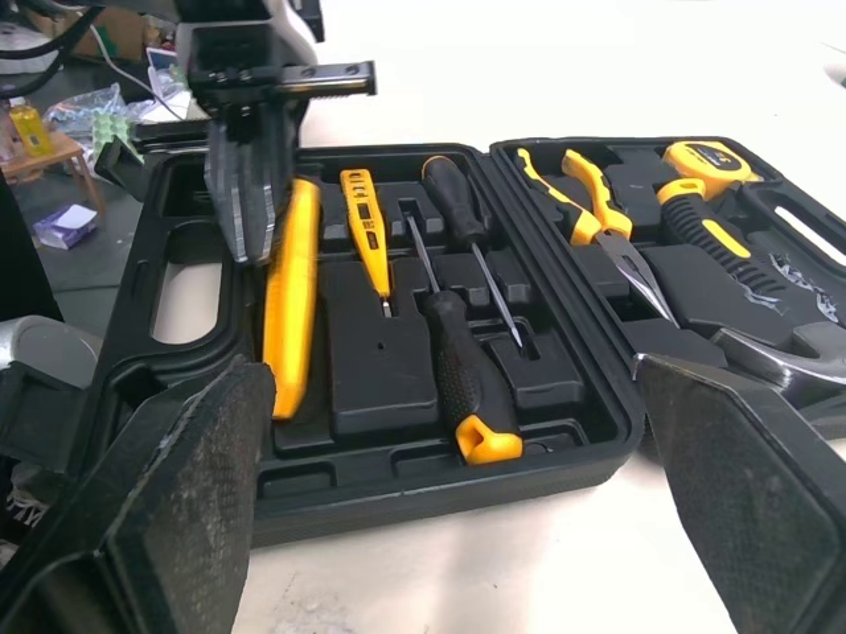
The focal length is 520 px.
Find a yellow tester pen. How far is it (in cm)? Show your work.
Location: (292, 276)
Edge pixels: (265, 296), (315, 301)
Span in pixels = √((315 − 265)² + (301 − 296)²) = 50 px
Physical span ≈ 2.0 cm
Distance = focal length × physical span ÷ span in pixels = 520 × 2.0 ÷ 50 = 20.8 cm
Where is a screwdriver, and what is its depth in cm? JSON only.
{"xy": [447, 185], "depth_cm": 28.8}
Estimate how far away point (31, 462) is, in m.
0.149
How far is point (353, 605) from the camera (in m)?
0.153
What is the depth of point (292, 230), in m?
0.231
